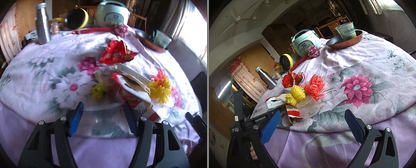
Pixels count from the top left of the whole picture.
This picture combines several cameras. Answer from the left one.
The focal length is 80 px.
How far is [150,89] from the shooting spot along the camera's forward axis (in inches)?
4.68

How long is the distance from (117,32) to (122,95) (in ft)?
1.185

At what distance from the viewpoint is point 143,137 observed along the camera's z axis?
47 mm

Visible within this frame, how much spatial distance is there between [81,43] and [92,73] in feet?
0.530

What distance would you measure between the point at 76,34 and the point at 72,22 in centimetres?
12.4

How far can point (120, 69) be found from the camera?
15.1cm

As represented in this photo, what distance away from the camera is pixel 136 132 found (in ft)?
0.205

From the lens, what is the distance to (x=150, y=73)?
22.1 centimetres

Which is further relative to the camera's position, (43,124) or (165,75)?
(165,75)

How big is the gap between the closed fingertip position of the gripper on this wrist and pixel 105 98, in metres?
0.021

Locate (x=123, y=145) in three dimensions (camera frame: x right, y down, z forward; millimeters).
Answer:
(34, 105, 102)

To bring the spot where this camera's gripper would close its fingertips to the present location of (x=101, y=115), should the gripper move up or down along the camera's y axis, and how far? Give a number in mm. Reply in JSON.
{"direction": "down", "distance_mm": 21}

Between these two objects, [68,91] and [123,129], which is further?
[68,91]

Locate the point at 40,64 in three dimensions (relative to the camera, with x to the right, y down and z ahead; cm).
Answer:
(-18.7, -5.5, 17.6)

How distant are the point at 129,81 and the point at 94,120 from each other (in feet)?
0.280

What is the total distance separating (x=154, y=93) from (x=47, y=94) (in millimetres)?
201

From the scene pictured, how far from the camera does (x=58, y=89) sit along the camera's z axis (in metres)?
0.145

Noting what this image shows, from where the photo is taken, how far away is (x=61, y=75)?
167mm

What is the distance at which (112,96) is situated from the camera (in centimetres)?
15.2

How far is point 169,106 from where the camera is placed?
0.158 m

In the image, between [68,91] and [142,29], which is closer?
[68,91]

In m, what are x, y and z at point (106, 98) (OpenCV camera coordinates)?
(0.006, 0.029, 0.151)

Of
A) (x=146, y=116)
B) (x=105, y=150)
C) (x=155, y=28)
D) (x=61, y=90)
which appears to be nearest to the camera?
(x=105, y=150)

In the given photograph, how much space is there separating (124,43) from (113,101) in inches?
5.70

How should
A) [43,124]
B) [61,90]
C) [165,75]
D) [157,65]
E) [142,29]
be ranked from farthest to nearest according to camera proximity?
[142,29]
[157,65]
[165,75]
[61,90]
[43,124]

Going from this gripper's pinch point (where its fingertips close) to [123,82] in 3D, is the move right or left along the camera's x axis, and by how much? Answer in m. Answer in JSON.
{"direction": "right", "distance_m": 0.027}

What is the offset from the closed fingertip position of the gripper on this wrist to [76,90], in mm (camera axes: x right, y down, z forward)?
(-53, -20, 20)
